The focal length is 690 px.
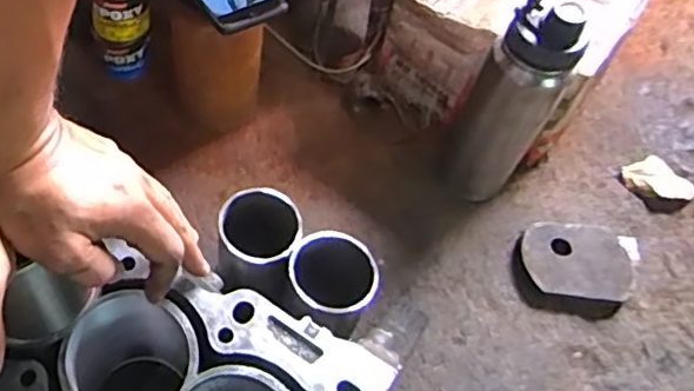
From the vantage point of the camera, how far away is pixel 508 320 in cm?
78.4

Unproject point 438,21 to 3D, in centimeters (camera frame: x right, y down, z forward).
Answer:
(9.2, -19.1, 78.7)

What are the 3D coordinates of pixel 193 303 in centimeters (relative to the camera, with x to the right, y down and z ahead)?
(-10.3, 7.1, 45.1)

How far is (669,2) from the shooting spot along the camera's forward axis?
1084 millimetres

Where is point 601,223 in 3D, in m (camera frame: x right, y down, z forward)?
(0.267, 0.027, 0.859)

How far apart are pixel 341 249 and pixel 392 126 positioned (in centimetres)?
26.8

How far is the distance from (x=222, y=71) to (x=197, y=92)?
0.309 ft

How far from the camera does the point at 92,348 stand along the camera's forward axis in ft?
1.578

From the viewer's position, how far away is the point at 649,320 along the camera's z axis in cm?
81.1

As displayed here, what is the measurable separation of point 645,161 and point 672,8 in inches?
11.34

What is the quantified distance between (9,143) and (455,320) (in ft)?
1.845

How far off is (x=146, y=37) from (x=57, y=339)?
1.684 feet

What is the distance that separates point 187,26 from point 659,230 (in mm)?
570

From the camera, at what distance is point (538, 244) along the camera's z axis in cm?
82.4

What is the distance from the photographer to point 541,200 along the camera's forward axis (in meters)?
0.859

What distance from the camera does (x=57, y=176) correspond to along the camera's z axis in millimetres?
331

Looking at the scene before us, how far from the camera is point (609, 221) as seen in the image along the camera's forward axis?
0.862 metres

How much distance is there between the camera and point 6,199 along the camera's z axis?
31.7 cm
